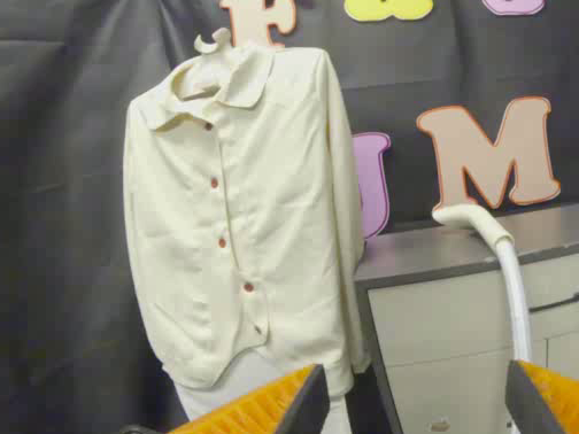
<question>Please tell me the depth of the spot at column 364, row 285 as seen from the camera. Use mm. No need to be exact. Format: JSON</question>
<answer>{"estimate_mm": 485}</answer>
<question>Please tell me the depth of the spot at column 357, row 281 as seen from the camera. Use mm. No need to be exact. Format: JSON</question>
<answer>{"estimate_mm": 487}</answer>
<question>Please tell me the depth of the cream button-up shirt at column 236, row 219 as seen from the camera. Use mm. No need to be exact. Format: JSON</question>
<answer>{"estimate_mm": 580}</answer>
<question>Please tell me the depth of the spot at column 471, row 20 as seen from the camera. Use mm. No need to be exact. Format: JSON</question>
<answer>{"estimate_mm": 769}</answer>
